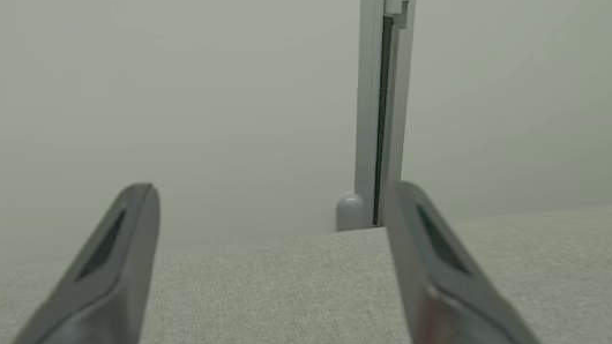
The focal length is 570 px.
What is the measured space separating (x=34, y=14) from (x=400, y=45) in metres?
0.434

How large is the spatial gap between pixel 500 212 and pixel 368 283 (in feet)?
1.701

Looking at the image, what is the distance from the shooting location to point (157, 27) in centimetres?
64.8

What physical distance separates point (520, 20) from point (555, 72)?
9.4cm

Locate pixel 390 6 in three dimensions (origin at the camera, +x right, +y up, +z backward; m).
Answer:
(0.104, 0.204, -0.696)

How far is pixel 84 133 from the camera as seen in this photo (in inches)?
26.82

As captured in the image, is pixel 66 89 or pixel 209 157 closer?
pixel 66 89

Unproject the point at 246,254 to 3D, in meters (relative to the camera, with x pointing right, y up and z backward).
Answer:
(-0.046, -0.063, -0.434)

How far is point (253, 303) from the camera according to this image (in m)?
0.366

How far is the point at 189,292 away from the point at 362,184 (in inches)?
17.36

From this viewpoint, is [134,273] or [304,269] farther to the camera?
[304,269]

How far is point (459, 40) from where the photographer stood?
726 mm

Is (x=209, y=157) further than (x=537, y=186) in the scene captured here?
No

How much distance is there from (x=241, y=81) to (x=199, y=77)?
0.171 feet

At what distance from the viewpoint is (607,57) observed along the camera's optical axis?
77.2 cm

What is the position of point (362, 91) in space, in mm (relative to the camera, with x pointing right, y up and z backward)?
(72, 103, -733)

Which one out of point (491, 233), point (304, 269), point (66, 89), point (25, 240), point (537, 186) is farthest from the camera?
point (537, 186)

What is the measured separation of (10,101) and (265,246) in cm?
39.9

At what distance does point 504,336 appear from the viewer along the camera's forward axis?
0.072 m

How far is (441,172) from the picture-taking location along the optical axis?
2.623 feet

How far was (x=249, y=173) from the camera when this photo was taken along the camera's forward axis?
746 mm

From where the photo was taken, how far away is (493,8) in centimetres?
71.6

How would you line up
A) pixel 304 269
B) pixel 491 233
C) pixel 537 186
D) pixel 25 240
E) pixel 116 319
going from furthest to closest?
pixel 537 186, pixel 25 240, pixel 491 233, pixel 304 269, pixel 116 319
